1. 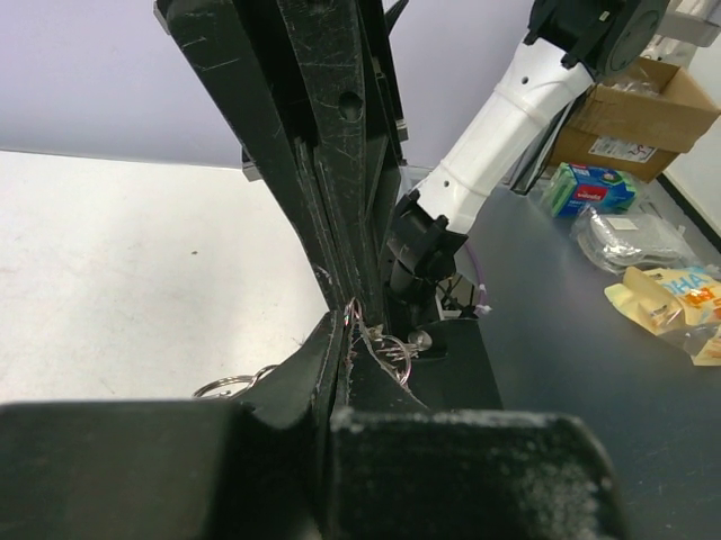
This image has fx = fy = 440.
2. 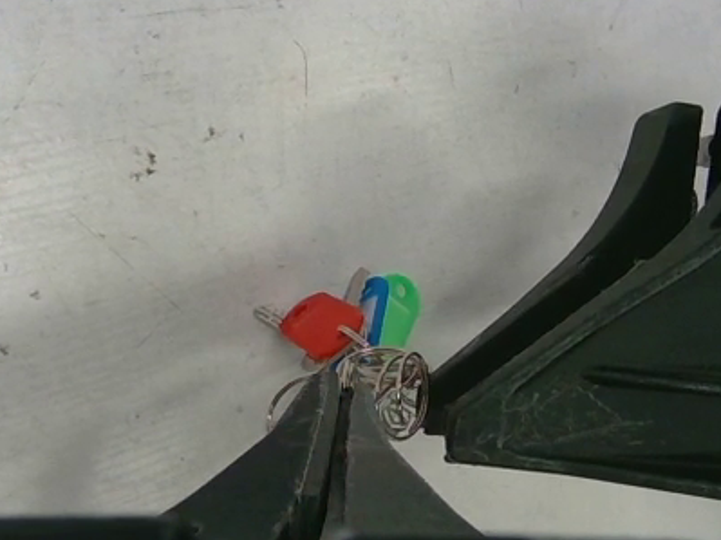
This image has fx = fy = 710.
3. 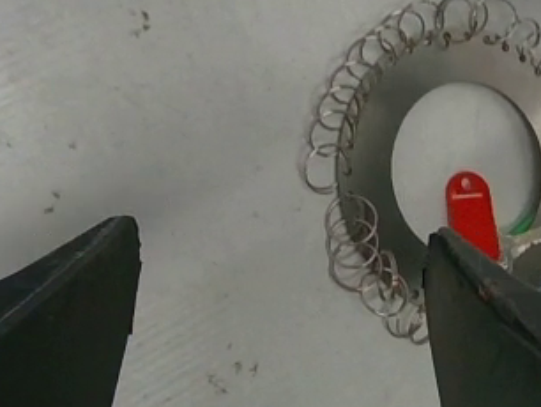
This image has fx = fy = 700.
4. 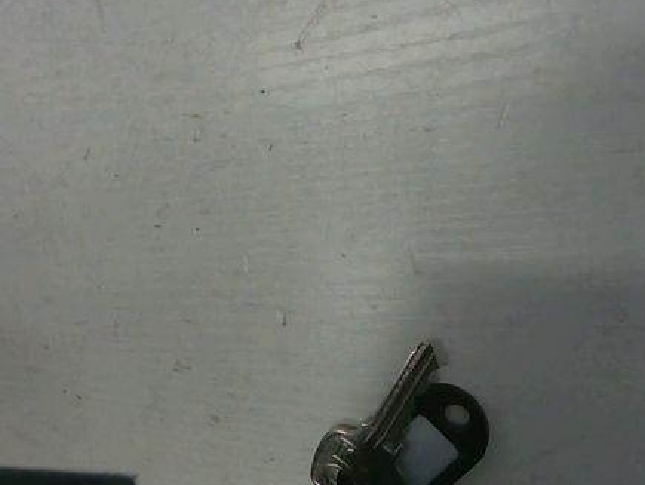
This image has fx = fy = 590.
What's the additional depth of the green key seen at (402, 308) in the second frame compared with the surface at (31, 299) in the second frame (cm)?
4.1 centimetres, approximately.
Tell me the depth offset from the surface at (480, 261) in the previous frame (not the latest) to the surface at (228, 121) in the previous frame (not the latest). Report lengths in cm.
Around 17.6 centimetres deeper.
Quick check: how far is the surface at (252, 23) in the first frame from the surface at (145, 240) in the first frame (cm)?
Around 51.8 centimetres.
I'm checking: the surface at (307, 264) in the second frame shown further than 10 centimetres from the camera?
yes
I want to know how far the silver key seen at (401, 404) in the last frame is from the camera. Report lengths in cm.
14.2 centimetres or so.
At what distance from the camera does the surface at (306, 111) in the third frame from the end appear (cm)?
That's 27.4 centimetres.
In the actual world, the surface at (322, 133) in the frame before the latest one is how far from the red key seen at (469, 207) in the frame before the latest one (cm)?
Looks like 8.2 centimetres.
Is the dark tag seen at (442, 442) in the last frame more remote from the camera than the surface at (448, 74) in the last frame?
yes
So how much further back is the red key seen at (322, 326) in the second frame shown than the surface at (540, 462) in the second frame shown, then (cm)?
9.3 centimetres farther.
